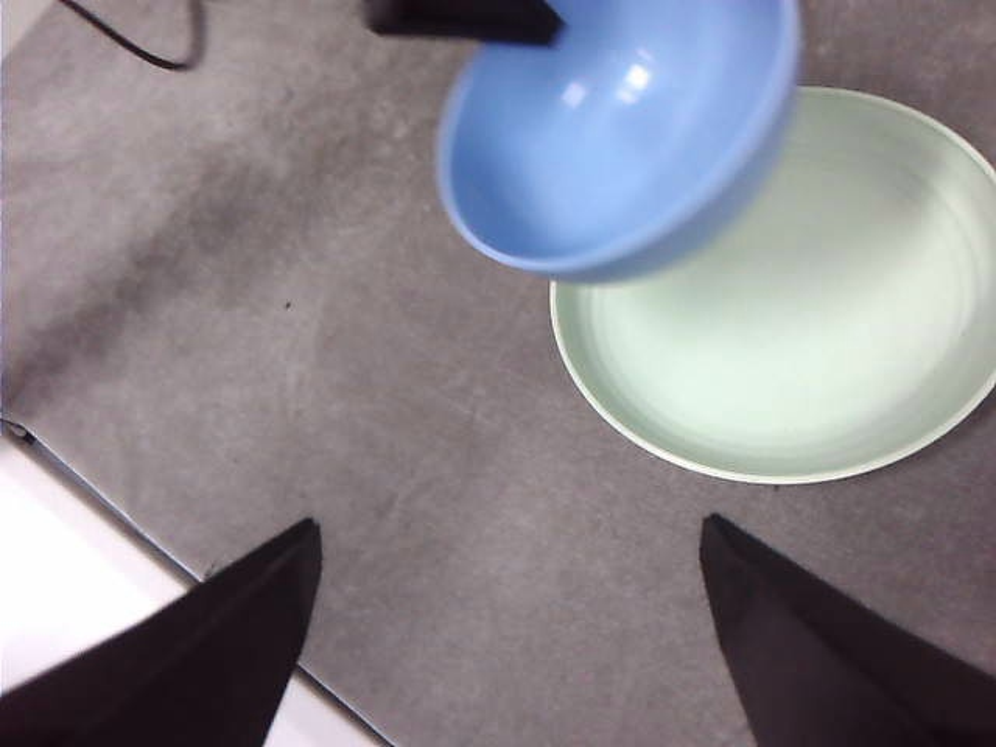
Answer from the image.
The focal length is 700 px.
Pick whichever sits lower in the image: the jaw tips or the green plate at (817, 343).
the jaw tips
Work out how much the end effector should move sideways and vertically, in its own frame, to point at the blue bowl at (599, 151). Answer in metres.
right: 0.04 m; up: 0.05 m
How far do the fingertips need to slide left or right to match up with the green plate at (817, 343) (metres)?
right: 0.14 m
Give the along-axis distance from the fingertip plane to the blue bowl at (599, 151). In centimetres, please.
around 21 cm
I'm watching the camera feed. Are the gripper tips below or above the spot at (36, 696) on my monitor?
above
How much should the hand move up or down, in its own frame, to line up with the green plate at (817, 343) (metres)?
down: 0.03 m
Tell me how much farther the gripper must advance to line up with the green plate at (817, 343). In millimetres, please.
around 196 mm
